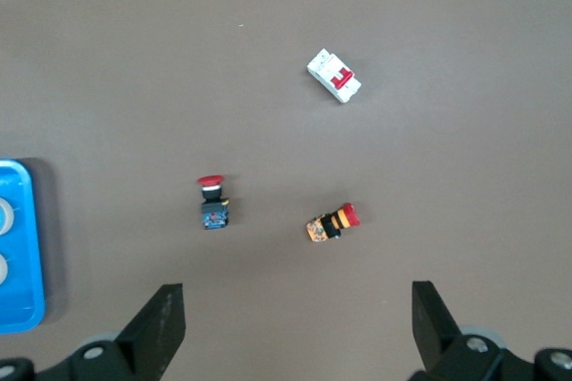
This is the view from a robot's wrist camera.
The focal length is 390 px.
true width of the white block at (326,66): 4 centimeters
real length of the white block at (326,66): 8 centimeters
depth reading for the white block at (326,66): 54 centimeters
